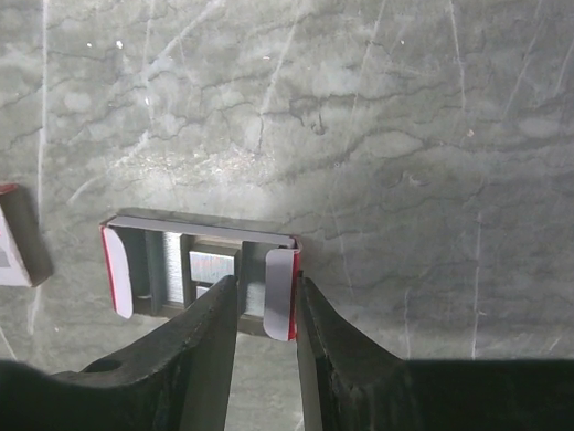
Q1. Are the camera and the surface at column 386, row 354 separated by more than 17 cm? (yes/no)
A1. No

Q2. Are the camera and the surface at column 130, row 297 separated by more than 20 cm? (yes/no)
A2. No

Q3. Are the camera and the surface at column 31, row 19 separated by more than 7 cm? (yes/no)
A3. Yes

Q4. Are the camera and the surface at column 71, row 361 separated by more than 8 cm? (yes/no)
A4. Yes

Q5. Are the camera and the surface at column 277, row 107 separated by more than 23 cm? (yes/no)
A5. No

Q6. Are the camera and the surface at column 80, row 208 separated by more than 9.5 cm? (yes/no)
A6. Yes

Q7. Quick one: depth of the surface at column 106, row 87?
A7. About 14.1 cm

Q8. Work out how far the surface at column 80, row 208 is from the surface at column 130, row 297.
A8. About 3.9 cm

